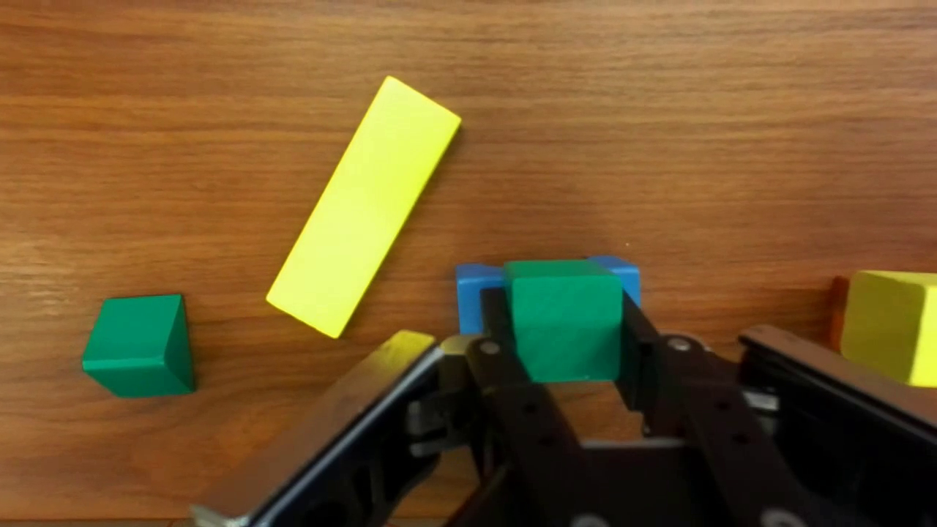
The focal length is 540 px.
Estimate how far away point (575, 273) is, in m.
0.152
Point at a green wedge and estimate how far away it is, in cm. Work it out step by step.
Position in the image: (139, 345)
Edges: (134, 297), (140, 396)
Apparent span = sqrt((140 - 134)**2 + (396 - 297)**2) = 99 px
Physical span ~ 3.8 cm
Distance = focal length * physical span / apparent span = 540 * 3.8 / 99 = 20.7 cm
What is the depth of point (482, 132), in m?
0.198
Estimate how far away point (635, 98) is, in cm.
19.7
